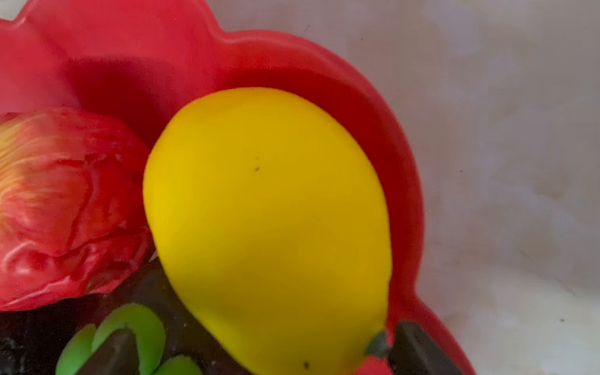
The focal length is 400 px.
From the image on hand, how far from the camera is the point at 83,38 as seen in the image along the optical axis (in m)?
0.14

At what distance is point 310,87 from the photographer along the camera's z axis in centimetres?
11.6

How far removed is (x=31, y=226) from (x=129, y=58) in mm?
69

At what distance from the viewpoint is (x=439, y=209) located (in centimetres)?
15.8

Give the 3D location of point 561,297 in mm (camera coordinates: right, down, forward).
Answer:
(89, 34, 153)

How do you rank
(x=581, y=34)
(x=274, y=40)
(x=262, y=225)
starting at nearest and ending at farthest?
1. (x=262, y=225)
2. (x=274, y=40)
3. (x=581, y=34)

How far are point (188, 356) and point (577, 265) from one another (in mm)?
133

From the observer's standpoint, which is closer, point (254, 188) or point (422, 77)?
point (254, 188)

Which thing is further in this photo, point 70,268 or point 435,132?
point 435,132

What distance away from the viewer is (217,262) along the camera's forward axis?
92 millimetres

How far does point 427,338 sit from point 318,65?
6.9cm

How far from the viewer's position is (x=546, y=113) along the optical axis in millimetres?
148

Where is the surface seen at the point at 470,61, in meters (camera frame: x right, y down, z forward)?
(0.064, -0.045, 0.151)

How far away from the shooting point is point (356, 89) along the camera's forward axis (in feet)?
0.36

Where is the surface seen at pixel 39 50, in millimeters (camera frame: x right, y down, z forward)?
(-104, -51, 144)

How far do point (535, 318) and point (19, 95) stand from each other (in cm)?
21.7

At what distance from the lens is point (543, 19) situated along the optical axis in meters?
0.15

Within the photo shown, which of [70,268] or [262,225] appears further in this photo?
[70,268]

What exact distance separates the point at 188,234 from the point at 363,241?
0.04 m

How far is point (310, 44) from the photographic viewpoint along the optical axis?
0.364 ft

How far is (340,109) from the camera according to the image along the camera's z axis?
11.5cm

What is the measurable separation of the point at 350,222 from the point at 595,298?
109 mm

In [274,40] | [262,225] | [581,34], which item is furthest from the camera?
[581,34]
